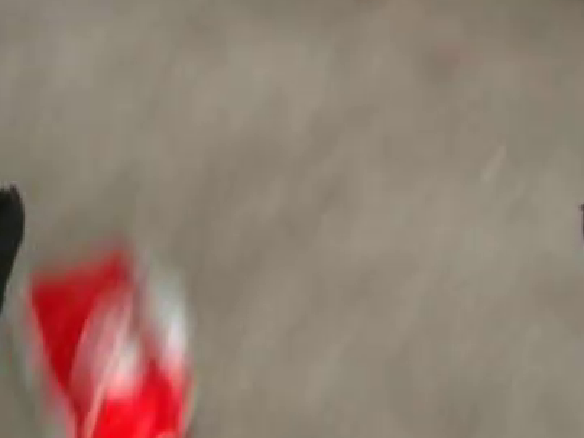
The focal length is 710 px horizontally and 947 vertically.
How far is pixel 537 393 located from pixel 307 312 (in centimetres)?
17.2

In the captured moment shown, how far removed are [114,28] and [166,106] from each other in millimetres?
123

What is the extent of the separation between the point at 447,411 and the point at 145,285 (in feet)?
0.72

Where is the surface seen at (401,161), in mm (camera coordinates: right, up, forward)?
(103, 41, 678)

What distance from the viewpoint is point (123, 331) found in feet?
1.35

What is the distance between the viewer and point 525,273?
60.4cm

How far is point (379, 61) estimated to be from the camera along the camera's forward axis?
2.613ft

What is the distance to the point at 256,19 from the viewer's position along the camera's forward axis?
0.80m

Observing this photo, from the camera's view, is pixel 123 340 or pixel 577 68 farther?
pixel 577 68

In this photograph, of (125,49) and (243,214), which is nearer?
(243,214)

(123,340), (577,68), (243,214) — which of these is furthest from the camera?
(577,68)

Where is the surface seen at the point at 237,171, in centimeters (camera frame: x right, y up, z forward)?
(-4.9, 3.1, 61.6)

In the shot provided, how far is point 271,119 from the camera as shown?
0.68m

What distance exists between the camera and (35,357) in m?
0.43

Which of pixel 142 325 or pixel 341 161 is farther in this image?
pixel 341 161

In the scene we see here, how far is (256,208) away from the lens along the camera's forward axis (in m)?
0.59

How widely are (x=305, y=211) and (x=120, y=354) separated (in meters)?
0.23

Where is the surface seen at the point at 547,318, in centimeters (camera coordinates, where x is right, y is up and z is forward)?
(20.4, -6.0, 57.5)

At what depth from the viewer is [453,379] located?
0.51 metres

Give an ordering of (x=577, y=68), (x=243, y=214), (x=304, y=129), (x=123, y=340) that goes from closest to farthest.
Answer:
(x=123, y=340) < (x=243, y=214) < (x=304, y=129) < (x=577, y=68)

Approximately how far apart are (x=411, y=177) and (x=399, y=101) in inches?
4.02

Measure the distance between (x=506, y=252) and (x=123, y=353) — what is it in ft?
1.17

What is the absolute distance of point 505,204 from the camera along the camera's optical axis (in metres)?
0.66
